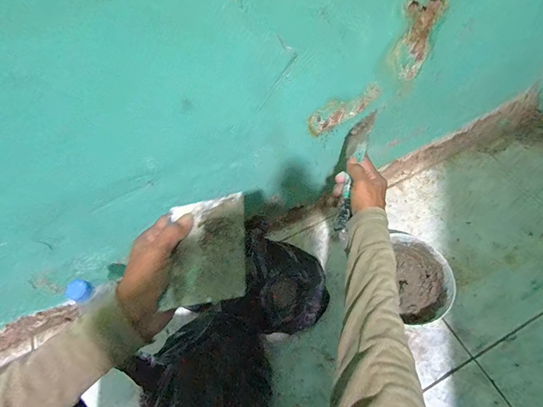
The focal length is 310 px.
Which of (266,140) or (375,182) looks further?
(266,140)

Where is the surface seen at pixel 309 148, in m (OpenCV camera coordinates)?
(0.072, -0.107, 0.606)

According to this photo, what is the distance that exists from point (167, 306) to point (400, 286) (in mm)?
539

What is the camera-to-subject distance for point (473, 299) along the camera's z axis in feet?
2.199

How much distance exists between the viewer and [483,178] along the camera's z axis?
0.842 meters

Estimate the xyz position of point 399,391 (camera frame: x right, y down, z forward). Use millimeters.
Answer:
(124, 184, 305)

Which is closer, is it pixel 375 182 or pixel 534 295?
pixel 375 182

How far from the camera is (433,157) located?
86.8 centimetres

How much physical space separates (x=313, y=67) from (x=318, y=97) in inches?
2.43

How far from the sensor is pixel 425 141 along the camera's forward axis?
81.1cm

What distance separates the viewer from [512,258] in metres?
0.711

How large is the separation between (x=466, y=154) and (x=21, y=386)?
1013mm

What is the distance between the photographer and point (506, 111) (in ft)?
2.983

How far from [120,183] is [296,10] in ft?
1.132

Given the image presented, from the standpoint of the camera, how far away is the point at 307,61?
0.449 m

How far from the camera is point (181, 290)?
1.014 feet

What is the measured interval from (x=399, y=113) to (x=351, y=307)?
452mm

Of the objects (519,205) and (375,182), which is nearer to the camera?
(375,182)

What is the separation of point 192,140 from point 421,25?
1.309 ft

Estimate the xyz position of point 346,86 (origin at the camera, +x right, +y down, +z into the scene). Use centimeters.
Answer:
(12.5, -19.5, 52.3)

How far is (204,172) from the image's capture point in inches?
20.66

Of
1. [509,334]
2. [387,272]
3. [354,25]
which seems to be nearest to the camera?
[387,272]

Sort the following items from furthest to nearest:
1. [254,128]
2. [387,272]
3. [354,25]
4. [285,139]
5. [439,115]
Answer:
[439,115] → [285,139] → [254,128] → [354,25] → [387,272]
